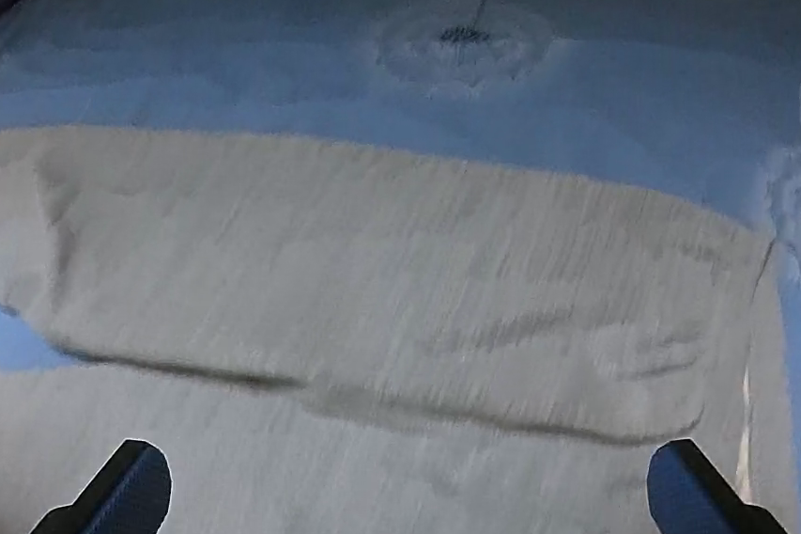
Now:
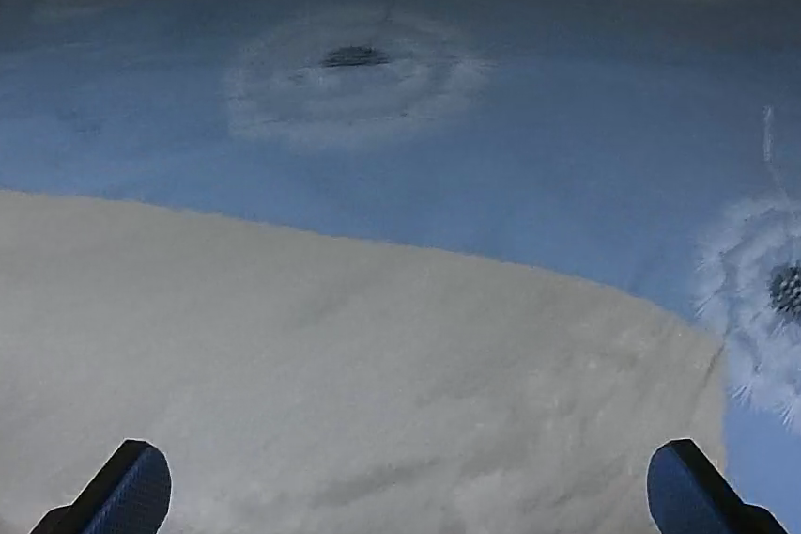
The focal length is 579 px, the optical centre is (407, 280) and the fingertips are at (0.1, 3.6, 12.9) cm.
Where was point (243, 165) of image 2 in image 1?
[388, 112]
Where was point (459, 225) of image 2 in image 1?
[566, 156]
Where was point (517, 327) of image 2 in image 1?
[613, 226]
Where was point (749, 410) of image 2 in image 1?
[799, 290]
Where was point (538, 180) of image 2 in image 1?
[624, 127]
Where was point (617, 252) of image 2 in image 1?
[688, 179]
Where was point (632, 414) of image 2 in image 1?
[708, 294]
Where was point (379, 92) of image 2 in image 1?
[491, 62]
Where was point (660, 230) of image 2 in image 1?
[720, 166]
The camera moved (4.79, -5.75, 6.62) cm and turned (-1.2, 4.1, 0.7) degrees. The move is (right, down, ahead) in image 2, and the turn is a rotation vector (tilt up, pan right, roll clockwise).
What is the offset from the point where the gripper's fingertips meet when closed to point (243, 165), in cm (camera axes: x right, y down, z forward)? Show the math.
Match in image 1: (388, 112)
Lens distortion: small
Without the rotation = (388, 112) rotated by (1.2, -4.1, -0.7) degrees = (344, 98)
Parallax in x = 344 − 243 = 101 px
Pixels from centre = 344 − 407 = -63 px
Depth = (focal length × move right − pixels from centre × move ahead) / parallax = (579 × 4.79 − (-63) × 6.62) / 101 = (2773.41 − (-417.06)) / 101 = 3190.47 / 101 = 31.6 cm
Right of the camera ≈ -9.3 cm
Down from the camera ≈ -6.5 cm
From the fingertips = (right, down, depth) − fingertips = (-9.3, -6.5, 31.6) − (0.1, 3.6, 12.9) = (-9.4, -10.1, 18.7) cm
Between the fingers? no
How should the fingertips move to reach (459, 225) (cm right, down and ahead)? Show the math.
Match in image 1: (566, 156)
Lens distortion: too large to triangulate
Estimated depth ≈ 27.8 cm
Right of the camera = (x − centre x) × depth / focal length = (459 − 407) × 27.8 / 579 = 2.5 cm
Down from the camera = (y − centre y) × depth / focal length = (225 − 280) × 27.8 / 579 = -2.6 cm
From the fingertips = (right, down, depth) − fingertips = (2.5, -2.6, 27.8) − (0.1, 3.6, 12.9) = (2.4, -6.2, 14.9) cm
Between the fingers? no
